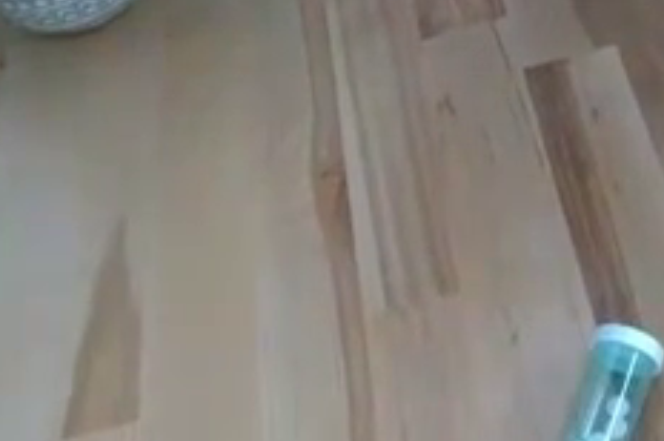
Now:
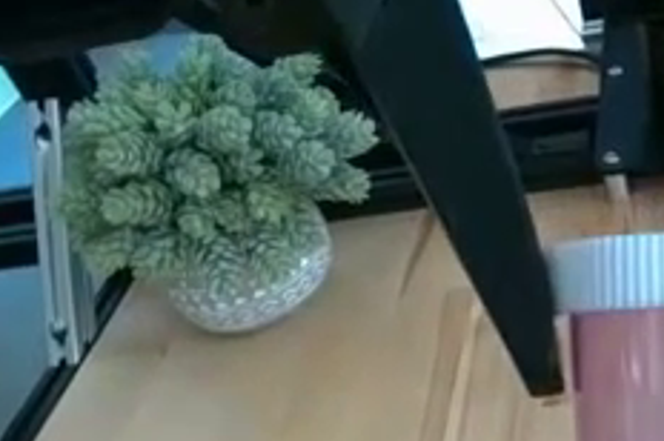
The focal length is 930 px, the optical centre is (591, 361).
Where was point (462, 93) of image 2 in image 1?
moved
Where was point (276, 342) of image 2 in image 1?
[125, 34]
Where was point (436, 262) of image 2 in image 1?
out of view
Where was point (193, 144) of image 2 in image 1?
out of view
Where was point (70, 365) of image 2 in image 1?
out of view
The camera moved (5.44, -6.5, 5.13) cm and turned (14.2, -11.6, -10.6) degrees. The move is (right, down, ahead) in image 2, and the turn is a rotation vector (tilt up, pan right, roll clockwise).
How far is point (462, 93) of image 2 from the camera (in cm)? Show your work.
Match in image 1: it moved, so can't triangulate
Depth ≈ 10.2 cm
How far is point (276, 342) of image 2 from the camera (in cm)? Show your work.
Match in image 1: (125, 34)
Lens distortion: small
Without the rotation = (125, 34) rotated by (-14.2, 11.6, 10.6) degrees = (399, 237)
Parallax in x = 399 - 276 = 123 px
Pixels from centre = 399 - 591 = -192 px
Depth = (focal length · move right - pixels from centre · move ahead) / parallax = (930 · 5.44 - (-192) · 5.13) / 123 = (5059.2 - (-984.96)) / 123 = 6044.16 / 123 = 49.1 cm
